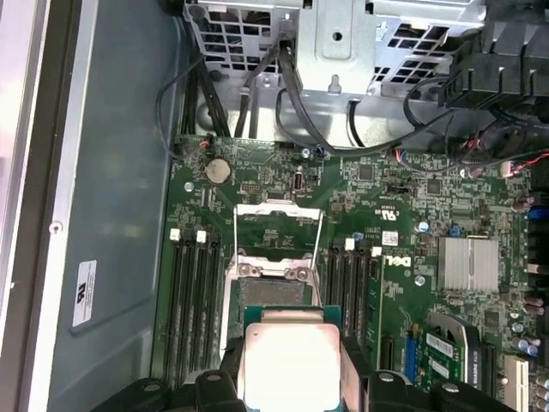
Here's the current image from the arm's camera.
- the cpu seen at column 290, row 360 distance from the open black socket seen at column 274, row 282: 124 millimeters
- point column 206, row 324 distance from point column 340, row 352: 148 millimeters
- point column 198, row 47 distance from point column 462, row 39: 191 millimeters
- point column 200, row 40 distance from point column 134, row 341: 222 millimeters
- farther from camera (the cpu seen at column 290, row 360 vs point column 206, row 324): point column 206, row 324
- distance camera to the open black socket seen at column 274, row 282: 270 millimeters
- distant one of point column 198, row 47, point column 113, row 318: point column 198, row 47
